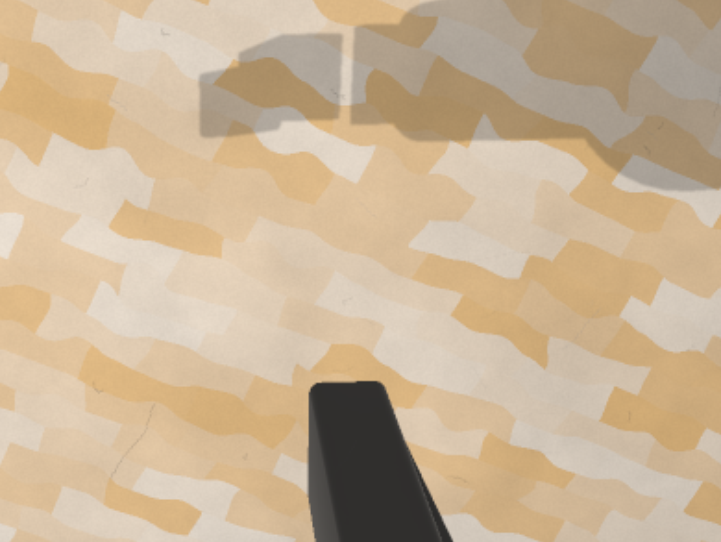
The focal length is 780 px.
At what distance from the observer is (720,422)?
0.296 metres

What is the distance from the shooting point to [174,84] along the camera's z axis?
0.220 meters

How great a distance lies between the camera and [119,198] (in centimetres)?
22.9

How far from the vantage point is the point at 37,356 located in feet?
0.797

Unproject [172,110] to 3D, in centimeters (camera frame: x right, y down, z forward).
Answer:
(-5.6, -4.8, 22.3)

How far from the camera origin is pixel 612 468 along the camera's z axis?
295 millimetres

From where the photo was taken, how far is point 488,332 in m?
0.268

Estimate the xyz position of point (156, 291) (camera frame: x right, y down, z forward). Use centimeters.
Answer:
(-6.5, 0.7, 24.2)

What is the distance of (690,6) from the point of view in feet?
0.787

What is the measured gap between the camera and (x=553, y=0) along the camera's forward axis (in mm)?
232

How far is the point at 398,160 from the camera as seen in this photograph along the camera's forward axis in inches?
9.48
